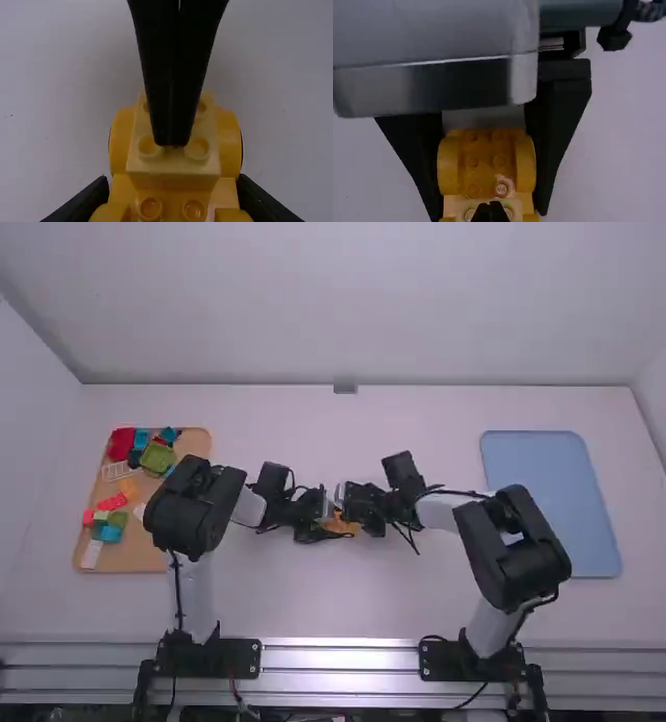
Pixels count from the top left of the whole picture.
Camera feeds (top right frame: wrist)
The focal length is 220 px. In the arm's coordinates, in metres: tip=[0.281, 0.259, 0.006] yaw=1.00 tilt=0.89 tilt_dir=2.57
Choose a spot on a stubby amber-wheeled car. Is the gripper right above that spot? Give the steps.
Stubby amber-wheeled car: at (486, 174)
Going straight down, the gripper lands at: (490, 221)
Offset right in the picture ≈ -0.003 m
Offset up in the picture ≈ 0.021 m
Picture right, in the arm's axes = (cos(yaw), sin(yaw)) = (cos(1.00), sin(1.00)) = (0.540, 0.841)
Picture up, in the arm's axes = (-sin(yaw), cos(yaw)) = (-0.841, 0.540)
Move = offset right × picture right + offset up × picture up = -0.003 × (0.540, 0.841) + 0.021 × (-0.841, 0.540) = (-0.019, 0.009) m
Target = tip + move = (0.281, 0.259) + (-0.019, 0.009) = (0.262, 0.268) m
Distance to move = √((-0.019)² + 0.009²) = 0.021 m
Lined up (within 0.02 m)? 0.021 ≥ 0.02, so no
